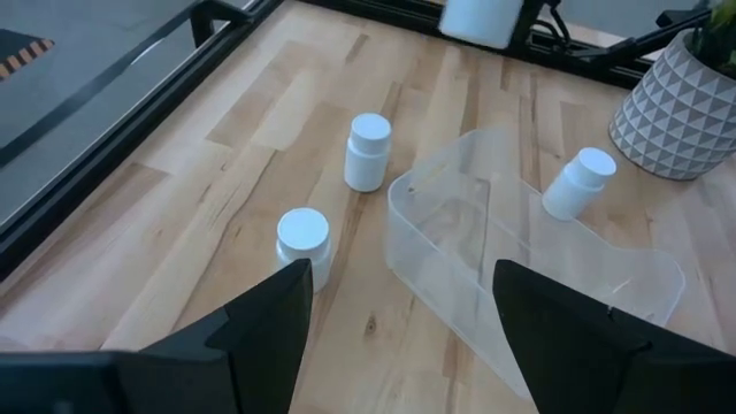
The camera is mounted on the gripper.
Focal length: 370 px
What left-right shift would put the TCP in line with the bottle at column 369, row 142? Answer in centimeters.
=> From here, 1.2 centimeters left.
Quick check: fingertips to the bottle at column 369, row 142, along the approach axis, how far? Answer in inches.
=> Around 9.6 inches forward.
